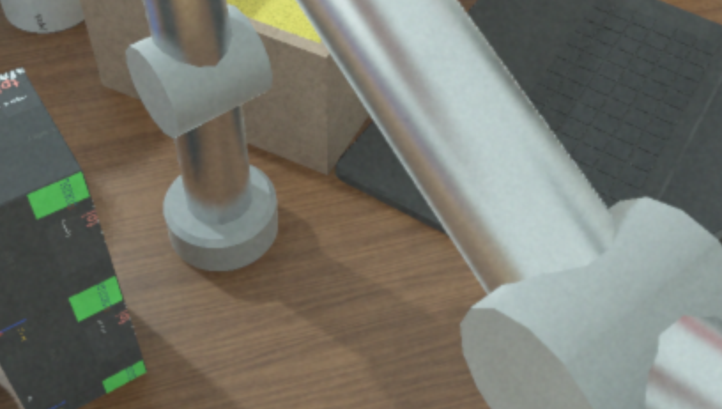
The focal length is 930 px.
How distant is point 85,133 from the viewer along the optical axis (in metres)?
0.71

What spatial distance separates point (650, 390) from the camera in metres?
0.24

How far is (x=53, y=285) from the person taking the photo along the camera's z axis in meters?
0.48

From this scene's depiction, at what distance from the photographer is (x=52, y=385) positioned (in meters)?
0.55

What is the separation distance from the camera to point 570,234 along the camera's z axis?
253 millimetres

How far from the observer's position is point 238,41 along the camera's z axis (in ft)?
1.70

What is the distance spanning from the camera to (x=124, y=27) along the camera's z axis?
0.67 m

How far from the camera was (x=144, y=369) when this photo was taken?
589mm
